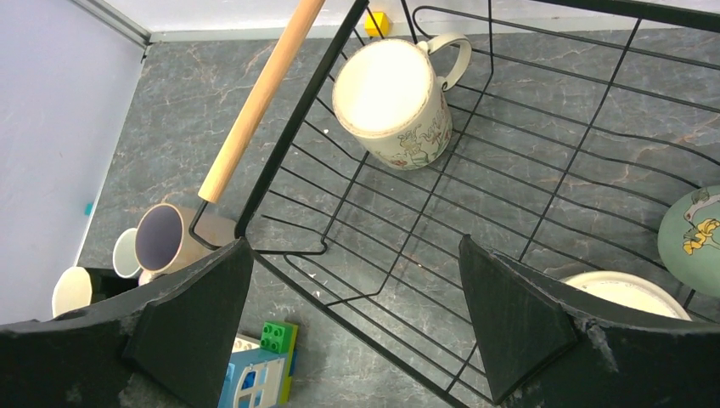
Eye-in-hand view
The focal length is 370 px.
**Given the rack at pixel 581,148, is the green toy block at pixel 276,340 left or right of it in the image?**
left

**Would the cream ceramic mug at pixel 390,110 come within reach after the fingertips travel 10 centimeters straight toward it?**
nope

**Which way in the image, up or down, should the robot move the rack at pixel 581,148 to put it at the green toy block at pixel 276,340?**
down

